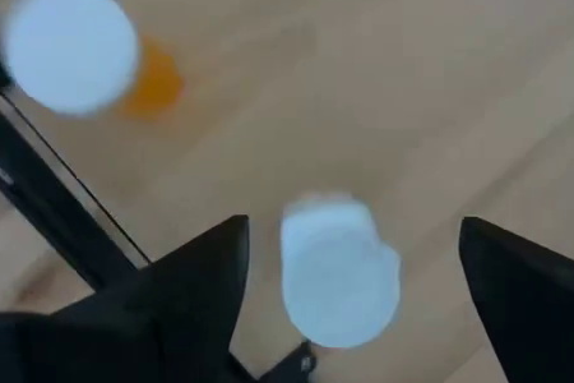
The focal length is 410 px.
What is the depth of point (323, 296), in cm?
13.6
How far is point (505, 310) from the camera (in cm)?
8.5
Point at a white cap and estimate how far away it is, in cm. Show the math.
Pixel: (70, 46)
Opposite edges: (16, 84), (124, 11)
Span in pixels = sqrt((124 - 16)^2 + (84 - 11)^2) = 130 px
Real span ≈ 4.5 cm
Depth = focal length * real span / span in pixels = 410 * 4.5 / 130 = 14.2 cm
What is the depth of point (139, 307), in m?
0.061
